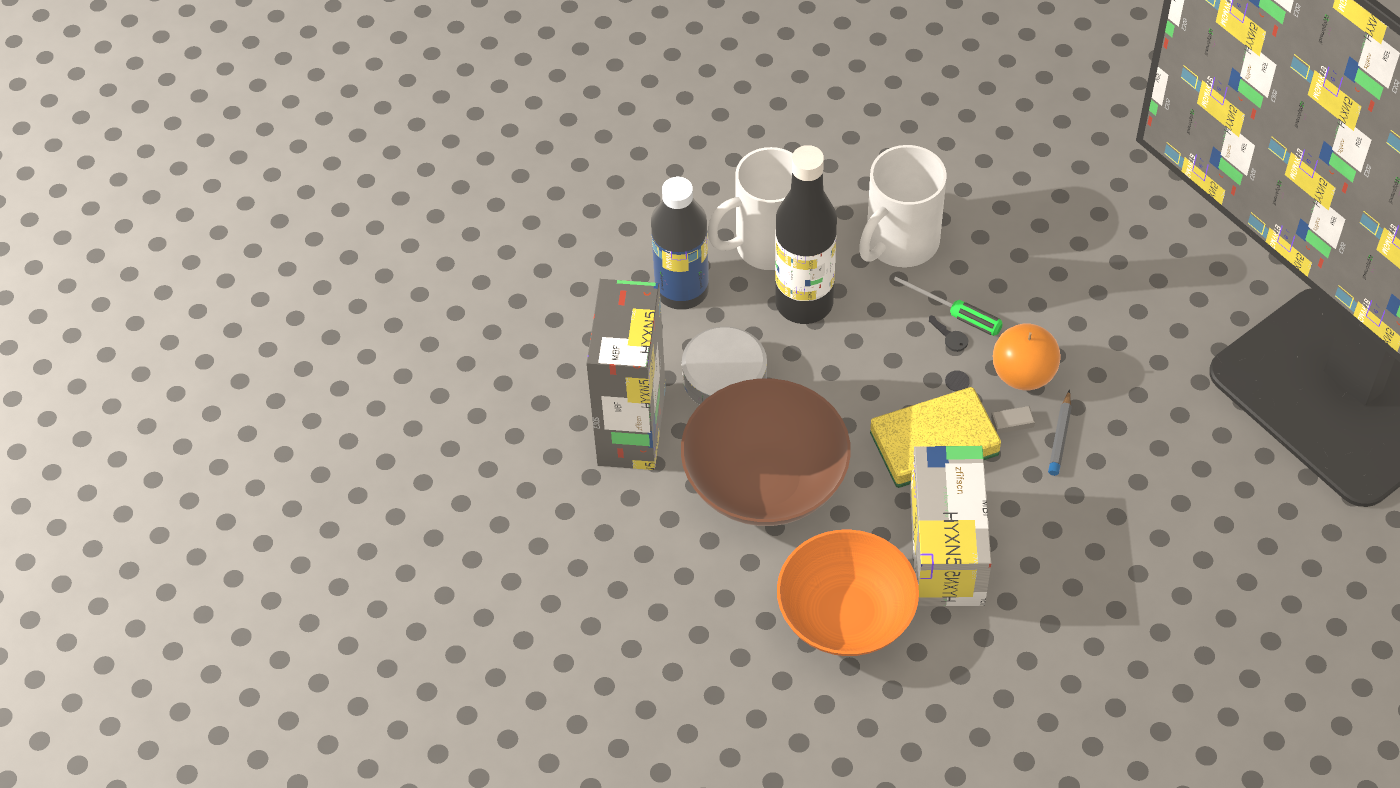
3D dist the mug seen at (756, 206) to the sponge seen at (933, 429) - 0.29 m
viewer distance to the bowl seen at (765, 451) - 2.37 m
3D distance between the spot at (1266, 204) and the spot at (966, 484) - 0.40 m
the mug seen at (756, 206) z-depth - 2.42 m
